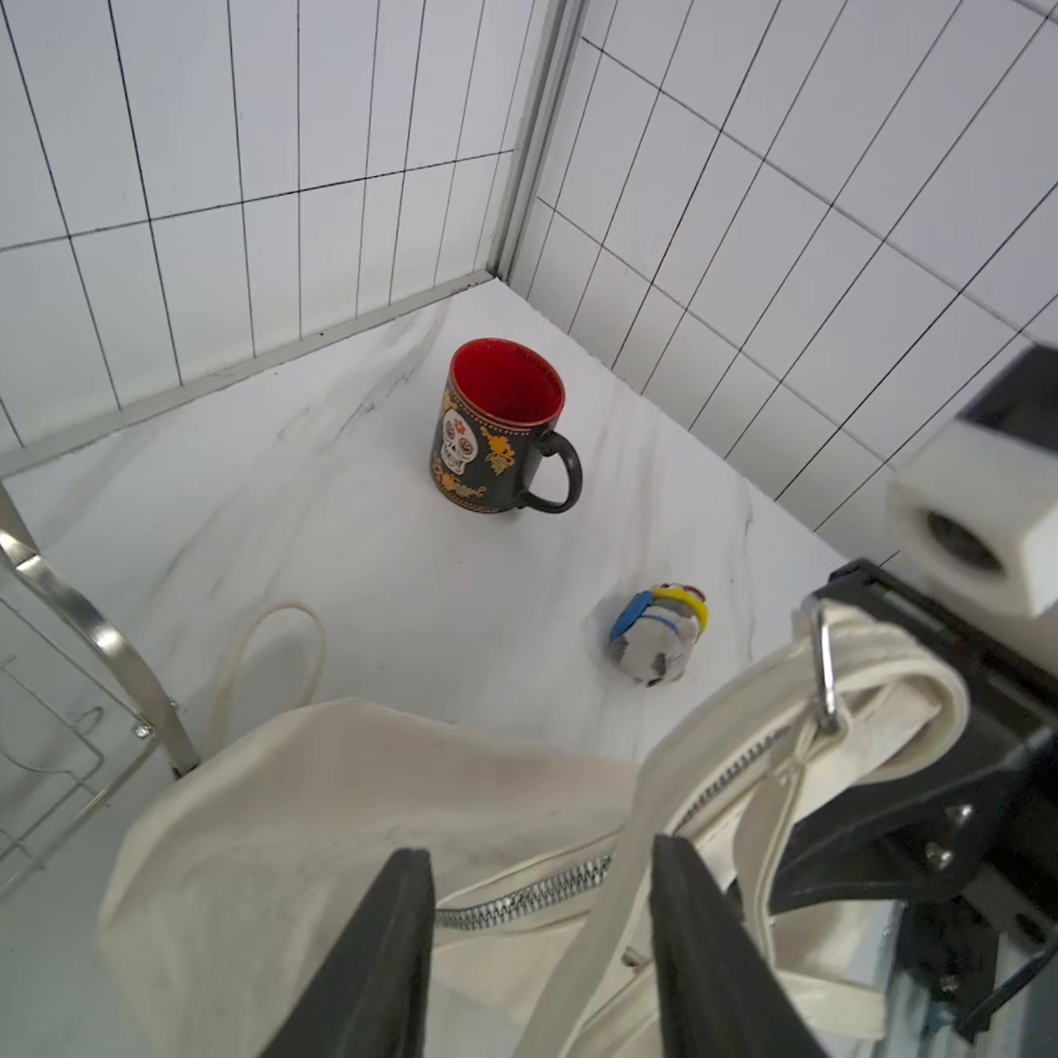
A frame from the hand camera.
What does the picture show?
A robot arm and gripper are at a white marbled surface with a cream zippered bag, a decorated mug, a small grey, blue and yellow object, and part of a metal rack, against white tiled walls.
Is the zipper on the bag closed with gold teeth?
No, its teeth are silver.
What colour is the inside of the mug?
The inside of the mug is red.
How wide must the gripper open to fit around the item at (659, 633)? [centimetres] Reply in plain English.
That'd be about 6.3 cm.
